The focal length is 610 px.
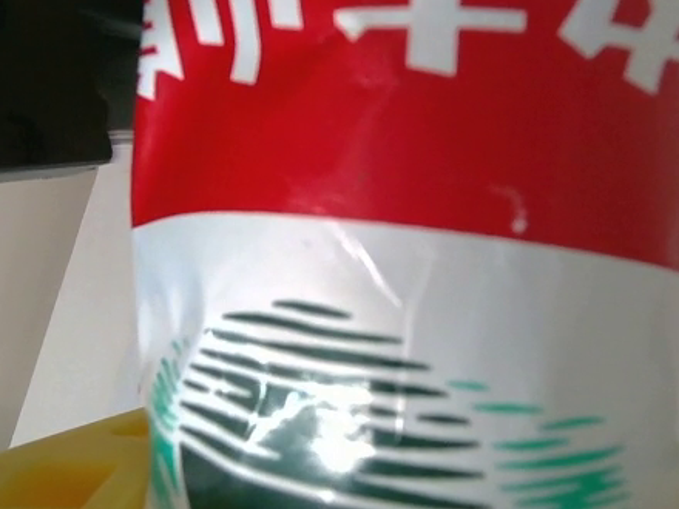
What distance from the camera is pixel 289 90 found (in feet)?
0.18

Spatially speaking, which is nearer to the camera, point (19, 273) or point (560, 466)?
point (560, 466)

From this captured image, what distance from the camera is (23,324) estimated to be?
642 mm

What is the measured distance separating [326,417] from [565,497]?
21 millimetres

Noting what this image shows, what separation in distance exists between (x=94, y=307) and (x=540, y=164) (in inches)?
20.87

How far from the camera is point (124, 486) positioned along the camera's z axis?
6.8 centimetres

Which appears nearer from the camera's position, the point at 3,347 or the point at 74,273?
the point at 74,273

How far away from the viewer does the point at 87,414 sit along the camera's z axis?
0.49 meters

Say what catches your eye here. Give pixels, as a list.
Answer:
- red-labelled clear plastic bottle [429,74]

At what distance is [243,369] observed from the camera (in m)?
0.06

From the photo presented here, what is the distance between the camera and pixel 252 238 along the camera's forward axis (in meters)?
0.06

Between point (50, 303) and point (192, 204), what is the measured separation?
663 mm

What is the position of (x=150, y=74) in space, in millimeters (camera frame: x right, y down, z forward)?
(-20, -19, 65)

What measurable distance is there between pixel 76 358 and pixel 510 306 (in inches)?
21.36

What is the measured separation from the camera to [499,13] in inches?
1.99

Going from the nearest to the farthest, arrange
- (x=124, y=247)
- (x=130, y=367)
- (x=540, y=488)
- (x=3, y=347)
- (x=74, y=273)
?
(x=540, y=488) < (x=130, y=367) < (x=124, y=247) < (x=74, y=273) < (x=3, y=347)

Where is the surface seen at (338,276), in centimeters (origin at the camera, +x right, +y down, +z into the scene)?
(0.0, 0.2, 5.3)

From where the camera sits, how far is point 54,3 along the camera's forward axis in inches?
3.24
